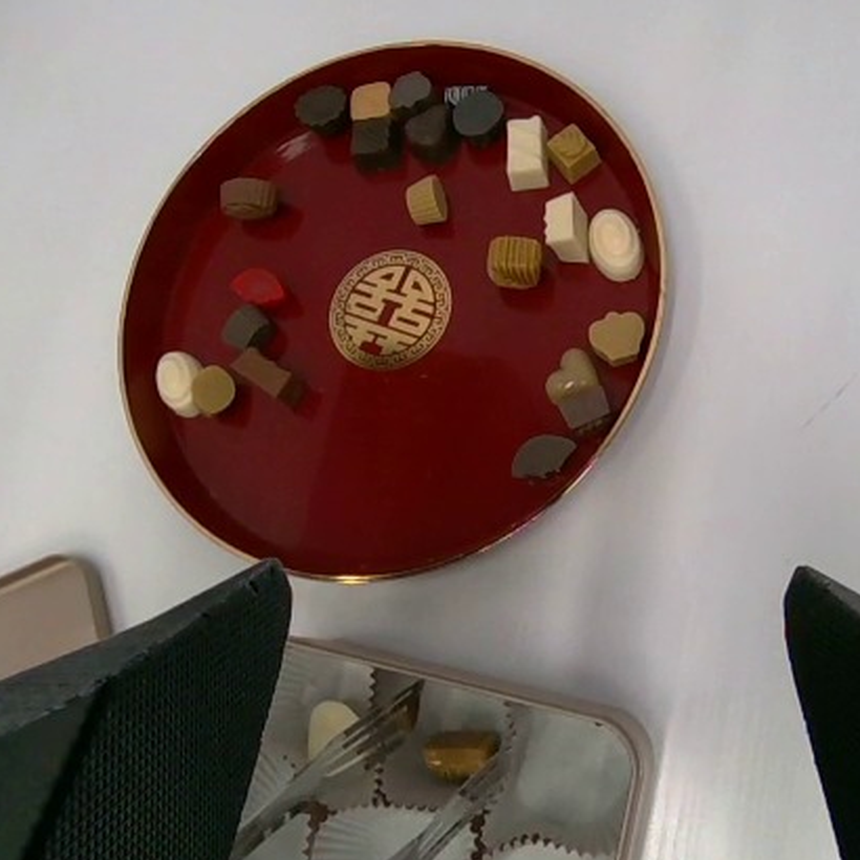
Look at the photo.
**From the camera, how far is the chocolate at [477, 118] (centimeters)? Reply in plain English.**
The chocolate at [477, 118] has a depth from the camera of 45.5 cm.

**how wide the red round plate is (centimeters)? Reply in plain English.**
The red round plate is approximately 30.0 cm in width.

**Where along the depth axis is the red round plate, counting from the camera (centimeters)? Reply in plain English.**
The red round plate has a depth from the camera of 42.3 cm.

